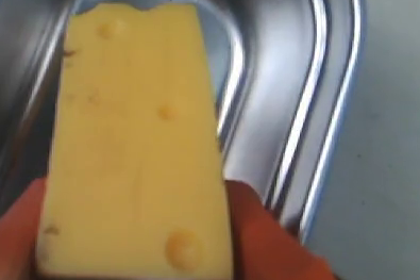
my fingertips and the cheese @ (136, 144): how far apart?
3 centimetres
